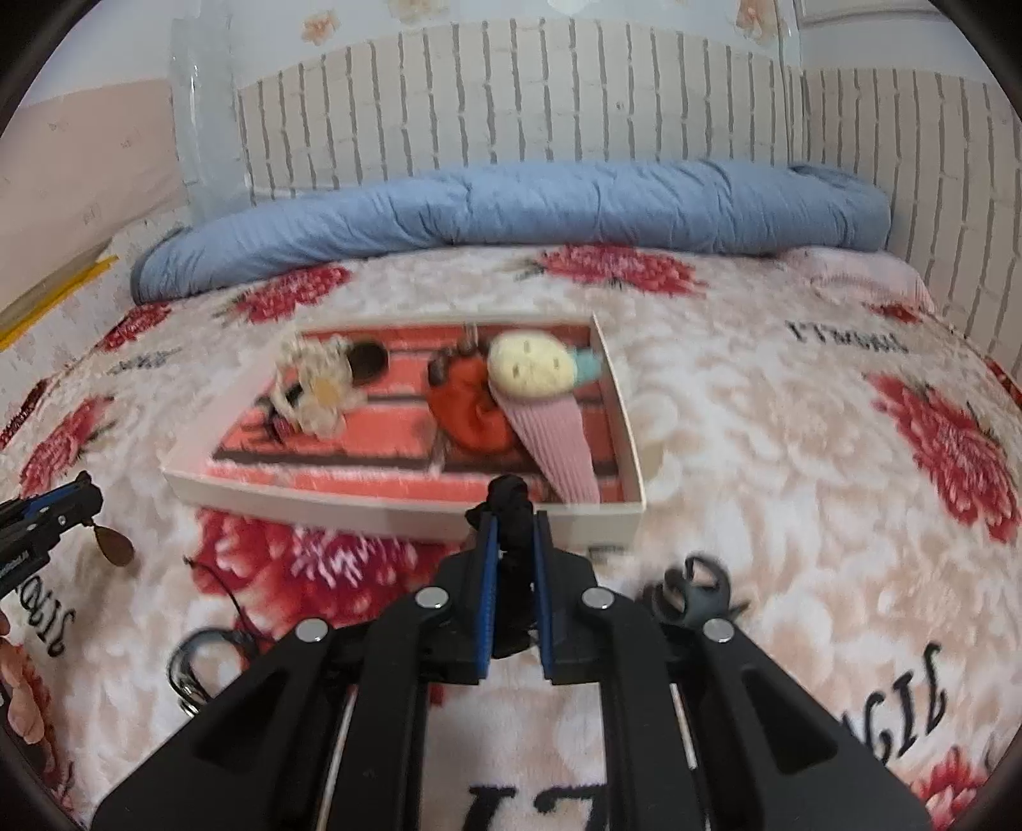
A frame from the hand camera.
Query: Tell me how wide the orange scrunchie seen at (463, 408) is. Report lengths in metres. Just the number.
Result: 0.039
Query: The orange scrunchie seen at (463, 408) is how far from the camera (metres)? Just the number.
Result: 0.247
